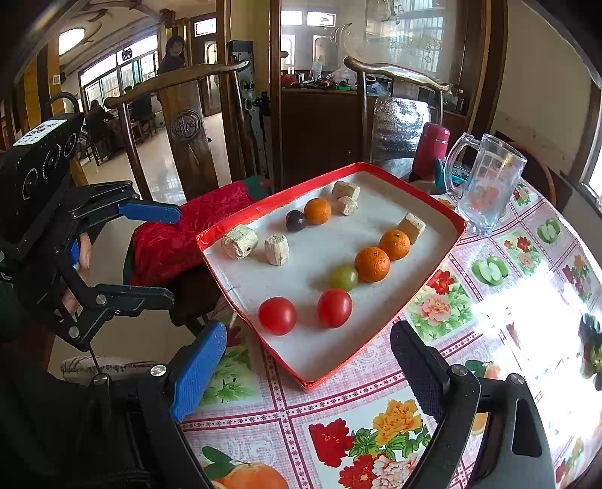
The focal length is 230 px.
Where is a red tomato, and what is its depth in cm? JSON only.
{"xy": [335, 304], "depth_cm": 18.4}
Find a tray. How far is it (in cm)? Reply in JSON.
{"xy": [312, 352], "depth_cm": 18.4}
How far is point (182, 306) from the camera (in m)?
0.474
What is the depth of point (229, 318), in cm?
21.1
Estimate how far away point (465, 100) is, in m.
0.976
